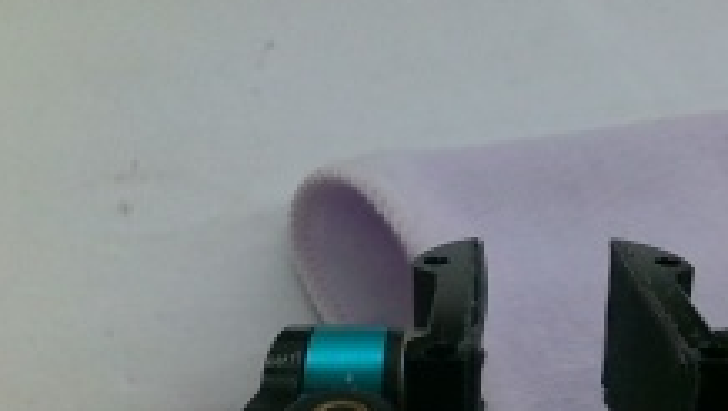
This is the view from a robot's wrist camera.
depth from camera for the spot at pixel <235, 198>
Reply in plain English.

The distance between the lens and the spot at pixel <235, 198> is 16.7 centimeters.

The spot at pixel <248, 212> is less than 9 centimeters from camera, true? Write 1 for yes and 0 for no.

0

The spot at pixel <556, 305> is it farther from camera than the spot at pixel <522, 88>? Write 1 for yes and 0 for no.

0

Who's farther from the camera here, the spot at pixel <71, 175> or the spot at pixel <108, 355>? Reply in plain English.

Of the spot at pixel <71, 175> and the spot at pixel <108, 355>, the more distant from the viewpoint is the spot at pixel <71, 175>.

